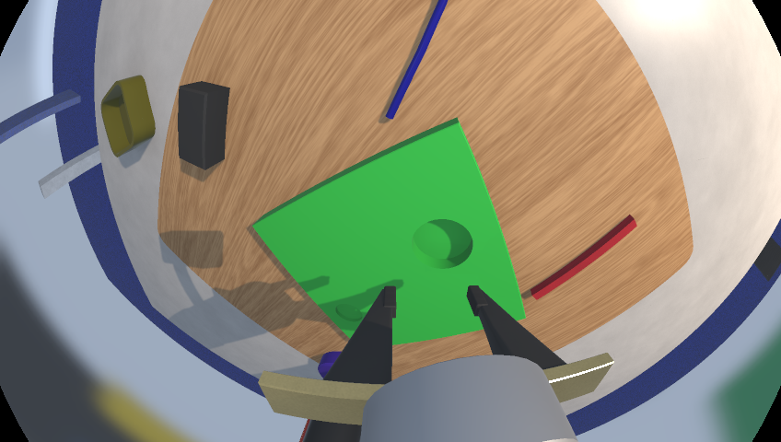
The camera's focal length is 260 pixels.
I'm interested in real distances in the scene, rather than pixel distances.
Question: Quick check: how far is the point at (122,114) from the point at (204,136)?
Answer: roughly 0.183 metres

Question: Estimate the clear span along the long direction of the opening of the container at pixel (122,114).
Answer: roughly 0.070 metres

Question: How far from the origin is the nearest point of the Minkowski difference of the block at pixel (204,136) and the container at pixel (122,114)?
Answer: roughly 0.075 metres

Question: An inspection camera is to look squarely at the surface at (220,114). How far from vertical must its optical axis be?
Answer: roughly 90°

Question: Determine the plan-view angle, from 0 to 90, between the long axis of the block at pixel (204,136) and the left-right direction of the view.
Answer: roughly 70°

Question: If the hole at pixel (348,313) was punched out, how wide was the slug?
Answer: roughly 0.024 metres

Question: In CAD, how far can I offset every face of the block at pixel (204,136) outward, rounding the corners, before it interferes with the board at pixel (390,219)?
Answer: roughly 0.055 metres

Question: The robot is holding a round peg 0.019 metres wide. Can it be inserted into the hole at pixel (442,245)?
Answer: yes

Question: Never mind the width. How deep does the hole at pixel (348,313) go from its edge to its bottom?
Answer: roughly 0.003 metres

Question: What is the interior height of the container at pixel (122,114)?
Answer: roughly 0.024 metres

